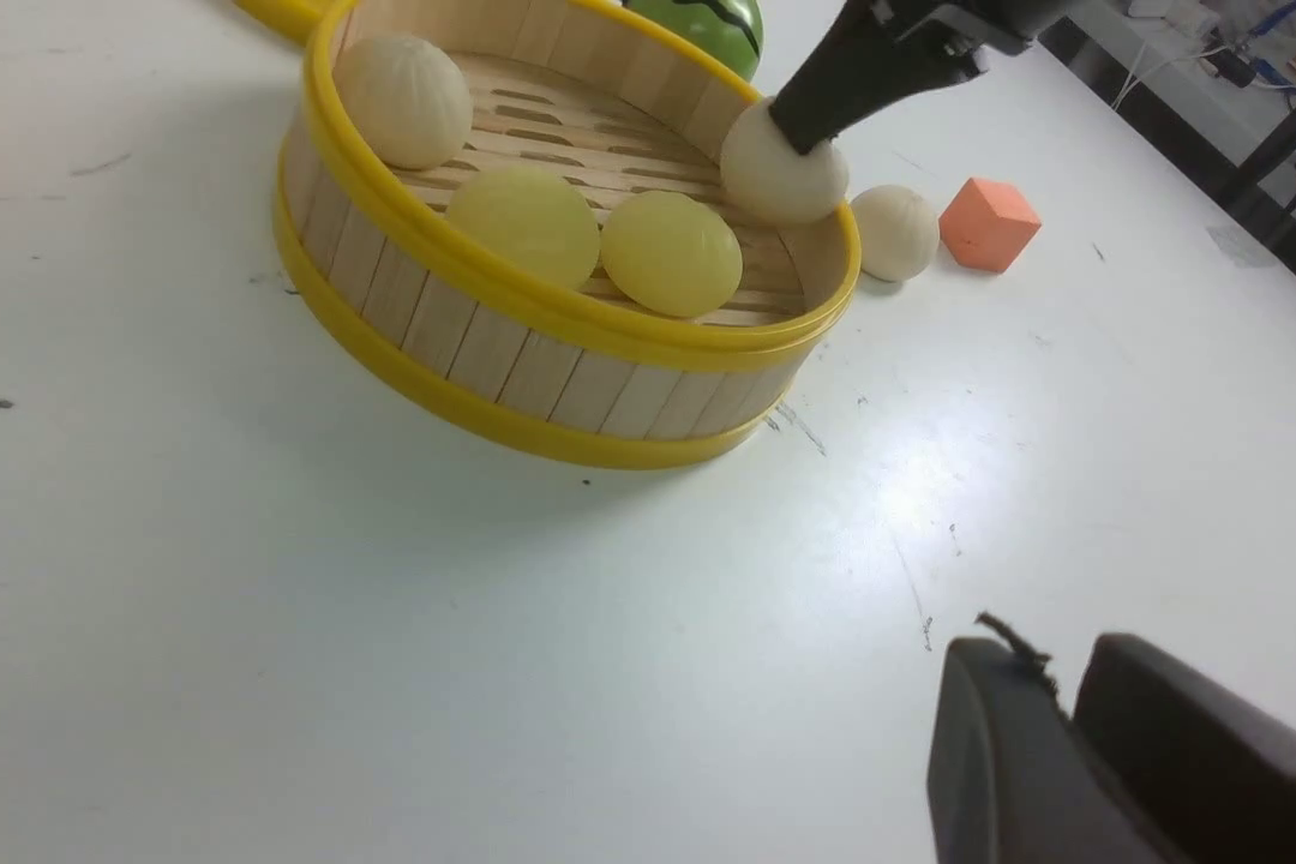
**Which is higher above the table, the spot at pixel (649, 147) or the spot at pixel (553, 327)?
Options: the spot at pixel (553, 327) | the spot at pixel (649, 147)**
the spot at pixel (553, 327)

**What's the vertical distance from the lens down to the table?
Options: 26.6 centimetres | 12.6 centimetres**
26.6 centimetres

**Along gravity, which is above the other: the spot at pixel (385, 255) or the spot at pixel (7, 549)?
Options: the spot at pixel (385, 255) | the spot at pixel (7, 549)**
the spot at pixel (385, 255)

